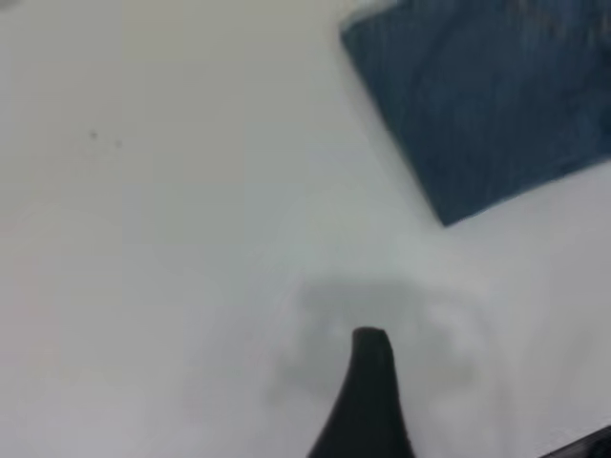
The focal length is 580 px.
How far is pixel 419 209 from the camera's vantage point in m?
0.469

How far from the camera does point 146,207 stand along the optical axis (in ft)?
1.611

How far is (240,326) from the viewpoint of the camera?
1.531ft

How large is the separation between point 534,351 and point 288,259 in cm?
20.2

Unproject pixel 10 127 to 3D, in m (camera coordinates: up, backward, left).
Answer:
(0.095, -0.514, 0.262)

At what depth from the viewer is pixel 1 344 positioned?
481 mm

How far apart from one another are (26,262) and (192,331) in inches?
6.04

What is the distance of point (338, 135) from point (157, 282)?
0.632 feet

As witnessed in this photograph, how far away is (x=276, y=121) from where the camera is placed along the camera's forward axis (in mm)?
493

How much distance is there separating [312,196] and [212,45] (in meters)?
0.165

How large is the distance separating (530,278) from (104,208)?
1.147ft

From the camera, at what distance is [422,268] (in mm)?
462

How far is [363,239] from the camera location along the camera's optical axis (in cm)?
46.9

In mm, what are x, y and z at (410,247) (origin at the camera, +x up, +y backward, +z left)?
(-9, -465, -79)

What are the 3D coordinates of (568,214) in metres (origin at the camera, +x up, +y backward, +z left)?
(0.017, -0.459, -0.200)

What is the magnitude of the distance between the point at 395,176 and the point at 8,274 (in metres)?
0.331

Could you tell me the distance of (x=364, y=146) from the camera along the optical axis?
1.579 ft

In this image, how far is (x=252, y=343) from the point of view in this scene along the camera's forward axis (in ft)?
1.521
